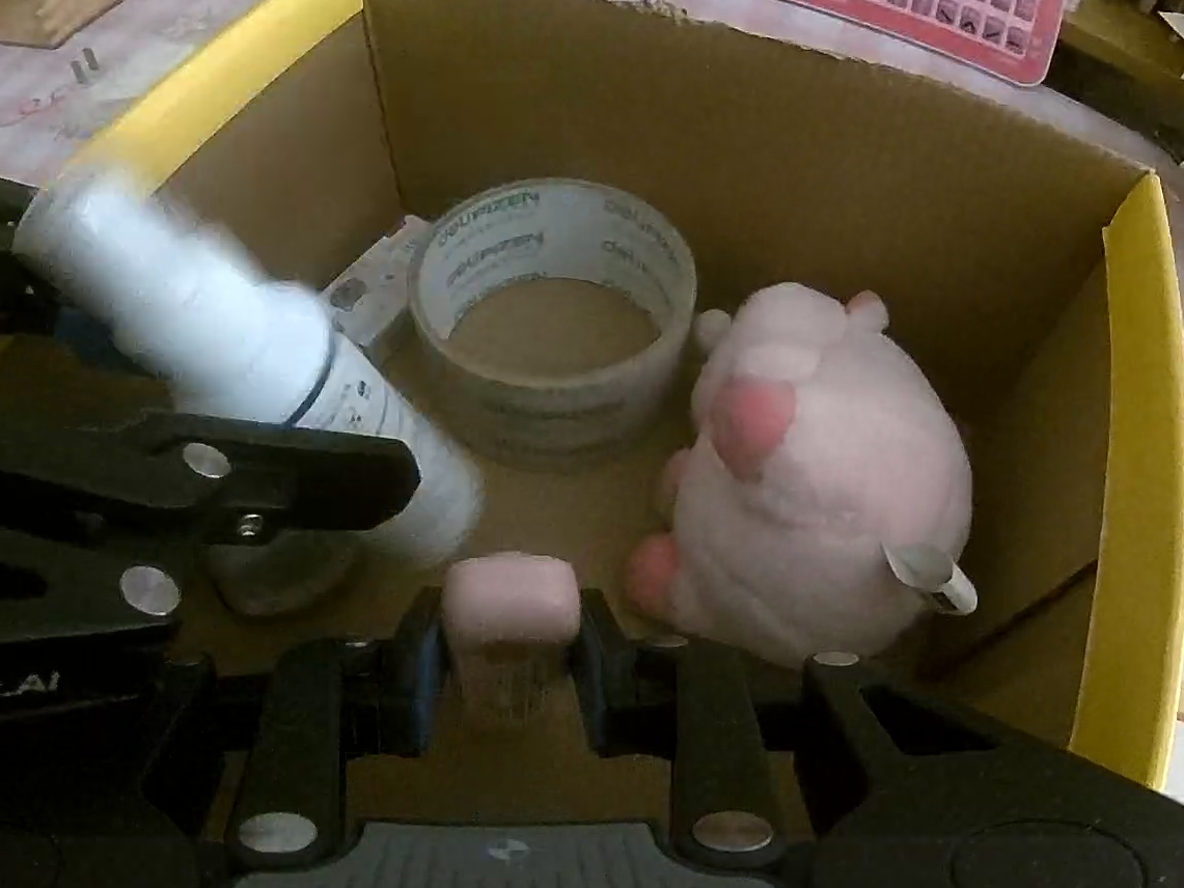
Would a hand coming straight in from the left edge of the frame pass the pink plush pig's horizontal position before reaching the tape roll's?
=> no
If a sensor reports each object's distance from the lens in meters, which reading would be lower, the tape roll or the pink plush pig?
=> the pink plush pig
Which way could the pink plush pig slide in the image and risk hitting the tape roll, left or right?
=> left
